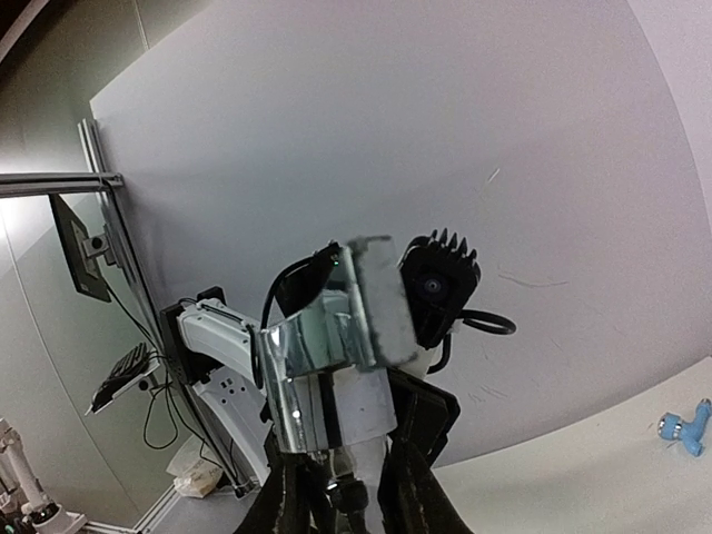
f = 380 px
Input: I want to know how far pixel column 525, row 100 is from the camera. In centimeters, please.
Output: 51.3 cm.
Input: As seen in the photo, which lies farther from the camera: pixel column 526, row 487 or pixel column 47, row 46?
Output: Pixel column 47, row 46.
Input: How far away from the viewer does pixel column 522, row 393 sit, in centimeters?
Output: 59.2 cm.
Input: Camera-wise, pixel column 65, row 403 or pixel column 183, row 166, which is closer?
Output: Pixel column 183, row 166.
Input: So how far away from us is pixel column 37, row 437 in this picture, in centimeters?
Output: 155.2 cm.
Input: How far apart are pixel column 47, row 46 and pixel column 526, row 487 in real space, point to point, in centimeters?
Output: 207.3 cm.
